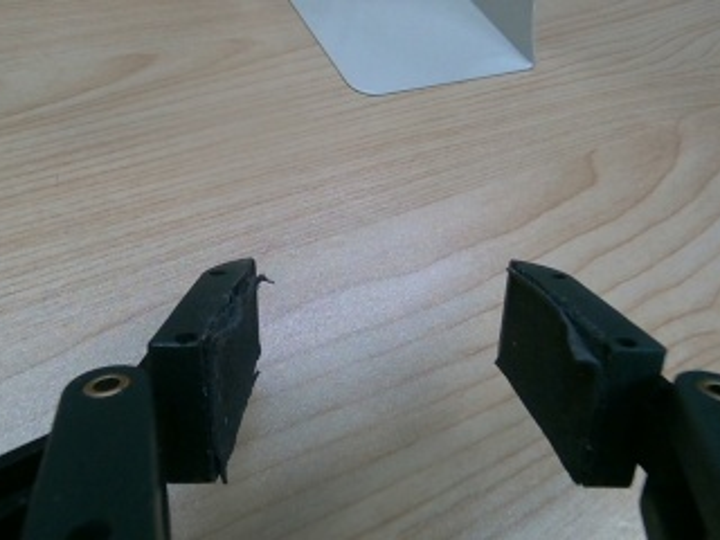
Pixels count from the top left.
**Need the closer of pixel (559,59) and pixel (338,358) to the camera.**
Pixel (338,358), by the look of it.

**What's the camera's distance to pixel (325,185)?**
That's 151 millimetres.

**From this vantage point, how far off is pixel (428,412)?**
Roughly 118 millimetres.

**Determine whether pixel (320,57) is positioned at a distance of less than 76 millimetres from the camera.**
no

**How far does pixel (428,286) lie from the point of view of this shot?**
Estimated at 138 millimetres.

